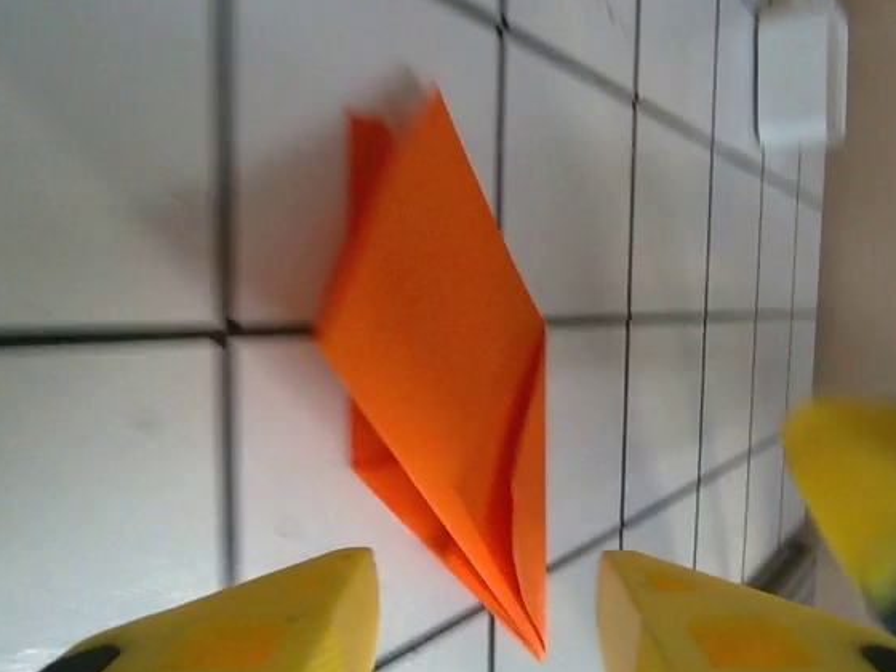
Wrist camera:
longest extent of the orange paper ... 7.0 inches
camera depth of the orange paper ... 7.4 inches
